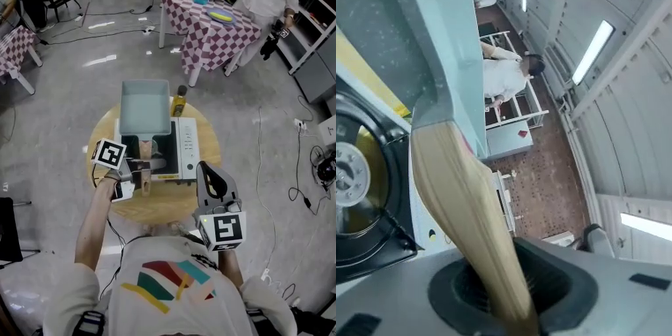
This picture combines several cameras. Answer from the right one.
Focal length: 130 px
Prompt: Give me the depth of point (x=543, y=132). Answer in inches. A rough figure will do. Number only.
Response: 114

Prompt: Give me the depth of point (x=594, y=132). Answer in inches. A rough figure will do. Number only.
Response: 91

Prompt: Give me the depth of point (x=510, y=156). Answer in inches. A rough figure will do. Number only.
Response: 111

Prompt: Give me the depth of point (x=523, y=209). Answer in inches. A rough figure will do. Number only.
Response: 106

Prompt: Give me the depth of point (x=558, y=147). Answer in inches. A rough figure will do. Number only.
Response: 112

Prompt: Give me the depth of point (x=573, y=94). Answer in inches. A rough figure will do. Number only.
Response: 103

